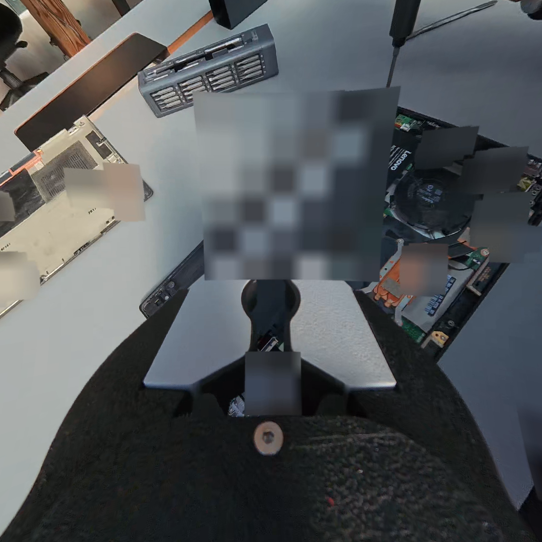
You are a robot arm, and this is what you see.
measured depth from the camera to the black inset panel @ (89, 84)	0.385 metres
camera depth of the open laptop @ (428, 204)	0.207 metres
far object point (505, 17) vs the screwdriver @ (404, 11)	point (505, 17)
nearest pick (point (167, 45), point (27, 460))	point (27, 460)
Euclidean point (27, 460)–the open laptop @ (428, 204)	0.405 metres
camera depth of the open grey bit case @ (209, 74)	0.294 metres
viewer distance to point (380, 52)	0.293 metres
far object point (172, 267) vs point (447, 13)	point (447, 13)
